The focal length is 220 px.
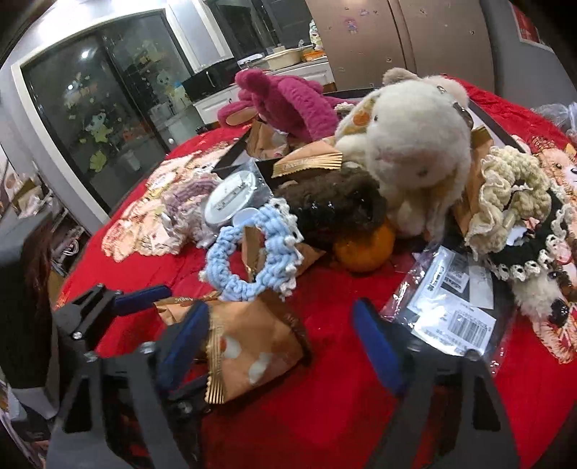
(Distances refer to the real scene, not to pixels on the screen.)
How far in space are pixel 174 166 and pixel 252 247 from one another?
1.314ft

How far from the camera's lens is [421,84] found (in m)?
0.067

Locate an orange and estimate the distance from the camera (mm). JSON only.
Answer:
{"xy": [364, 248], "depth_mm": 115}

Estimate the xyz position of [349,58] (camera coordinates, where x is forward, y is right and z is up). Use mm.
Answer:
(772, 330, 896)

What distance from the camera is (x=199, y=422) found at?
76 millimetres

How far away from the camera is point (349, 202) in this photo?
98 mm

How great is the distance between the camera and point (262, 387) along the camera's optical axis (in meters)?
0.103

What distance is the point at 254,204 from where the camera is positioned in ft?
0.495

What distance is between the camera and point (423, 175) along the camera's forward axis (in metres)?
0.079

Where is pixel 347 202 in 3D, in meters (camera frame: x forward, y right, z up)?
(0.098, 0.030, 0.018)

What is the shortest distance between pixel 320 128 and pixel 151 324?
22.0 cm

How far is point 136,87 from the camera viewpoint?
122.5 centimetres

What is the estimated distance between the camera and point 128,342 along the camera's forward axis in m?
0.153

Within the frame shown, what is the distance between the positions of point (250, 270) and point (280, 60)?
177.6cm

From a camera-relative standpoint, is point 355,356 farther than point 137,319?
No

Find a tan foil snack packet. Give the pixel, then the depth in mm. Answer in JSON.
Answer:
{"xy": [252, 346], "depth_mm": 89}

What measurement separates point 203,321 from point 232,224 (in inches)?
3.07

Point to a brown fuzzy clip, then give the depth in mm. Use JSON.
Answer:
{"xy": [335, 205], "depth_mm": 102}

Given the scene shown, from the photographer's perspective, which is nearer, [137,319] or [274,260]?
[274,260]

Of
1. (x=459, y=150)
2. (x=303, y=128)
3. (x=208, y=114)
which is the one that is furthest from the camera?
(x=208, y=114)

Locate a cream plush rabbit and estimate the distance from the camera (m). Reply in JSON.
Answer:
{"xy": [410, 144], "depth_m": 0.072}
